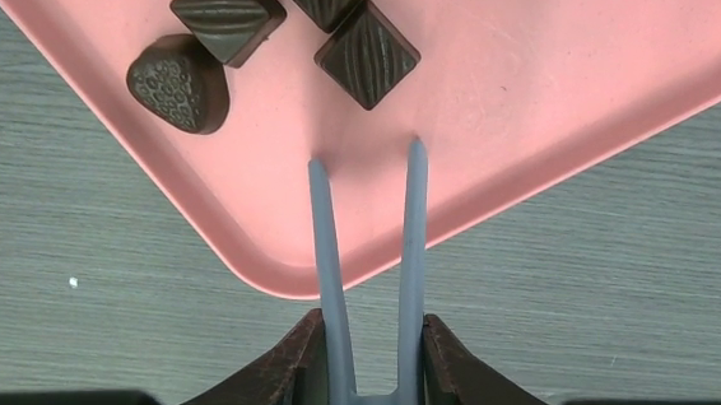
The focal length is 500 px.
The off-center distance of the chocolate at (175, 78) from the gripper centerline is 6 cm to the left.
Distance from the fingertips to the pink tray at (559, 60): 11 cm.
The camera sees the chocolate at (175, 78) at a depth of 16 cm.
